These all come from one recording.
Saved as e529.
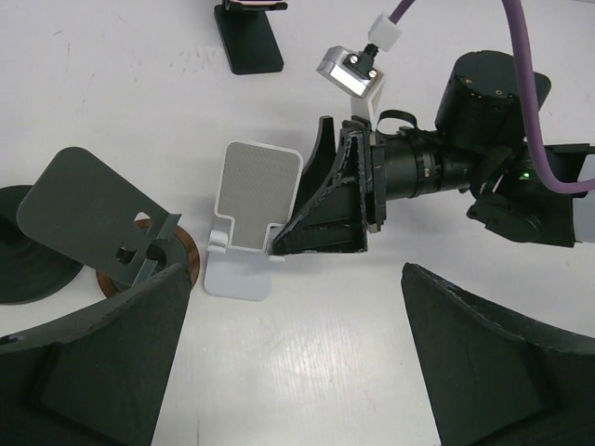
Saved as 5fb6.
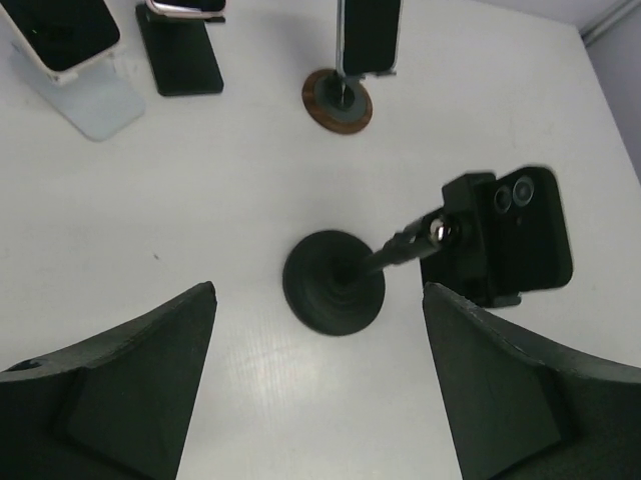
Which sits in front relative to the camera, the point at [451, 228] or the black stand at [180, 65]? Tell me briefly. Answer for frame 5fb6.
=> The point at [451, 228] is the nearer one.
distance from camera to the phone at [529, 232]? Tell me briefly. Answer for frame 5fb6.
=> Depth: 23.1 cm.
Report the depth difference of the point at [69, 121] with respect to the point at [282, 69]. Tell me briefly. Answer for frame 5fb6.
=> My estimate is -11.3 cm.
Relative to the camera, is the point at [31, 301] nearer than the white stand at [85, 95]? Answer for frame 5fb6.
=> Yep
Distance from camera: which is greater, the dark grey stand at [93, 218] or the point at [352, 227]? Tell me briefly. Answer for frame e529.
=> The point at [352, 227] is the more distant one.
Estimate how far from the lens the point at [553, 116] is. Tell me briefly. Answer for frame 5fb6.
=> 65.8 cm from the camera.
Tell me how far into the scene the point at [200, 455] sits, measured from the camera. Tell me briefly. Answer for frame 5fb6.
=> Around 32.5 cm.
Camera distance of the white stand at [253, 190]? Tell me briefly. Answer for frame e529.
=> 29.8 cm from the camera.
